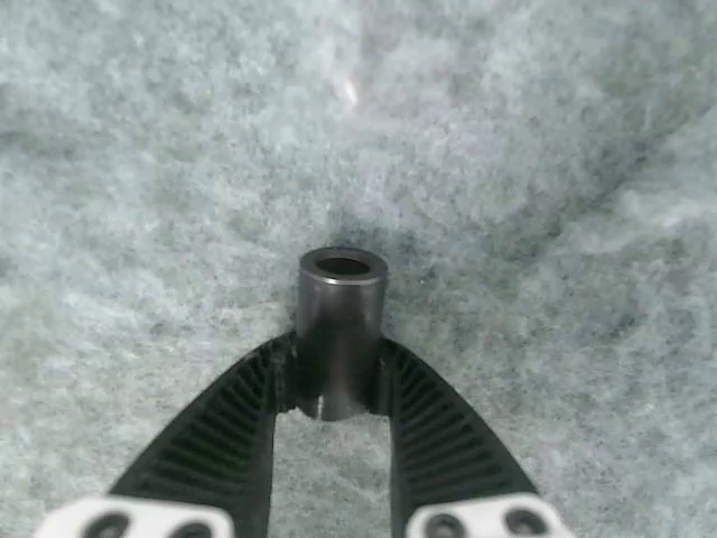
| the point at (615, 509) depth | 0.141 meters |
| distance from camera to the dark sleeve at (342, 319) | 0.102 meters |
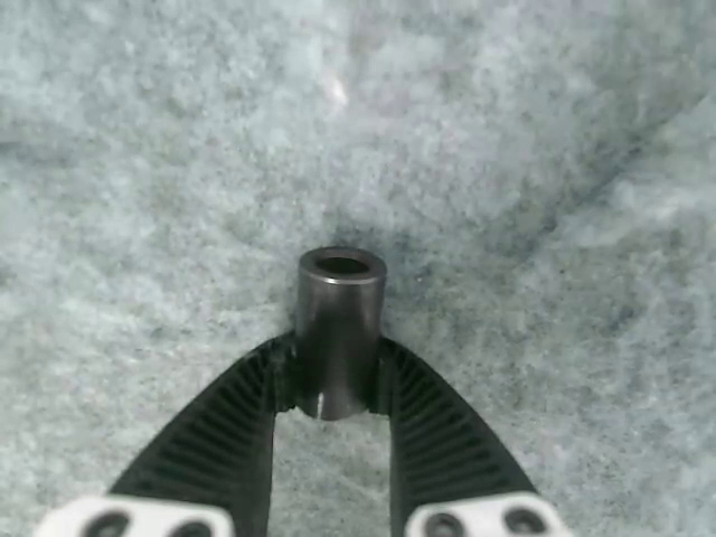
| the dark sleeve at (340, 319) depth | 0.102 meters |
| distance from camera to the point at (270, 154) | 0.111 meters |
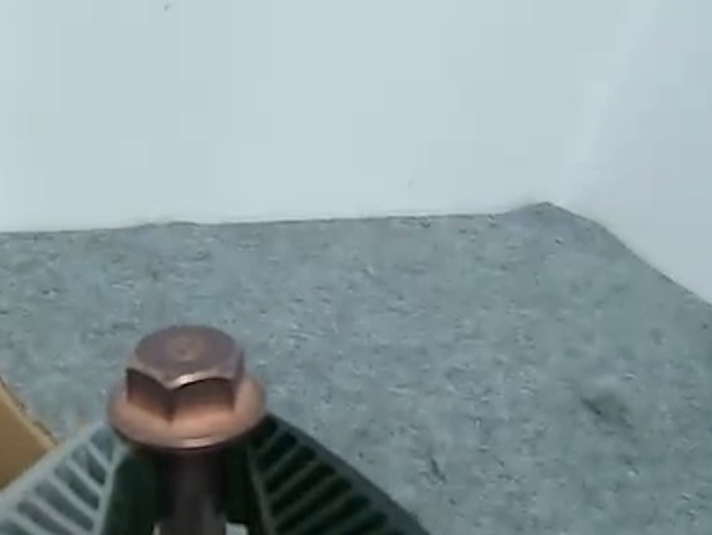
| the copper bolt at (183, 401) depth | 0.109 meters |
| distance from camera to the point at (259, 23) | 0.462 meters |
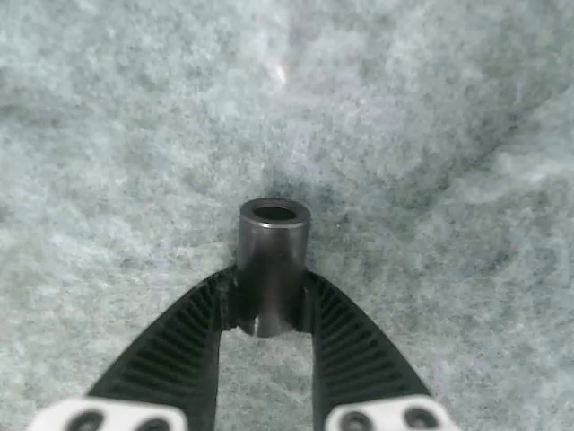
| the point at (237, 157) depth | 0.114 meters |
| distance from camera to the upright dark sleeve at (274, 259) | 0.102 meters |
